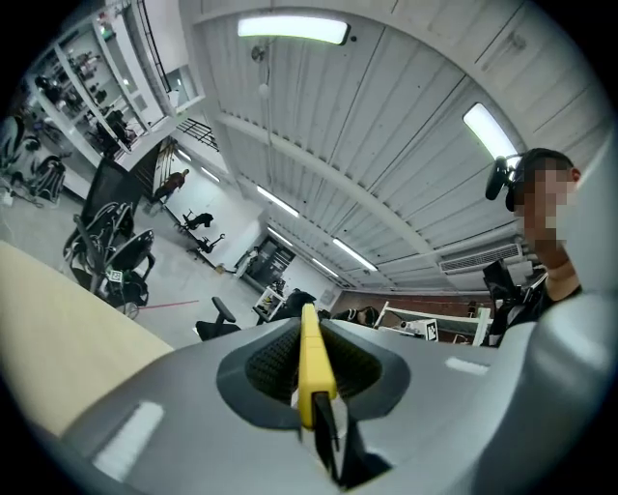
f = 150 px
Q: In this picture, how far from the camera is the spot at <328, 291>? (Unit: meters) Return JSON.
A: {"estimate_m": 5.11}
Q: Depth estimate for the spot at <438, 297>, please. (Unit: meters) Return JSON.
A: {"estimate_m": 2.24}
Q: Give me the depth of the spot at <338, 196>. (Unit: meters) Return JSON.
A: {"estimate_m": 2.57}
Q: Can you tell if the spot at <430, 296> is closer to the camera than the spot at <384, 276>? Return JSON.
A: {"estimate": true}
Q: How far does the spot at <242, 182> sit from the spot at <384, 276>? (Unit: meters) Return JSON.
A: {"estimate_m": 5.12}
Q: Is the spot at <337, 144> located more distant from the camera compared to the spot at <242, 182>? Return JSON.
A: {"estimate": false}
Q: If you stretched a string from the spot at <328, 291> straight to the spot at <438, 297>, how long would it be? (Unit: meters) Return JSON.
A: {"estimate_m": 3.48}
